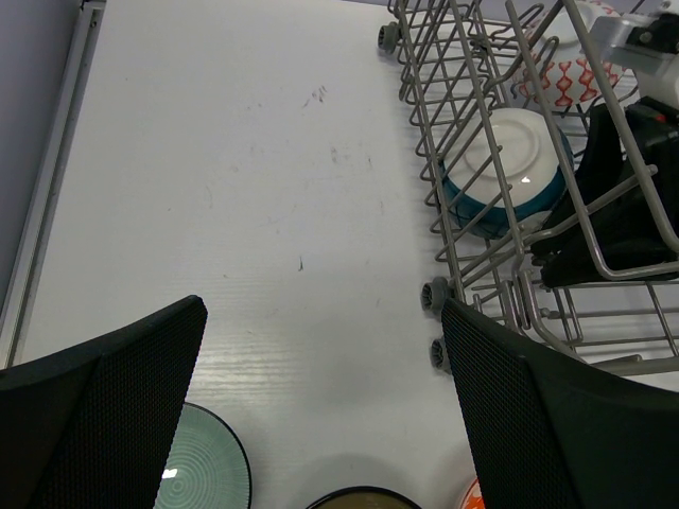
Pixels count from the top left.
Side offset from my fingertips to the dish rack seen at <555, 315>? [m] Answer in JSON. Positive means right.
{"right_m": 0.221}
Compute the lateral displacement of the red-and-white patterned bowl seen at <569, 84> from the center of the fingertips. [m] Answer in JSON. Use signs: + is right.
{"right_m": 0.249}
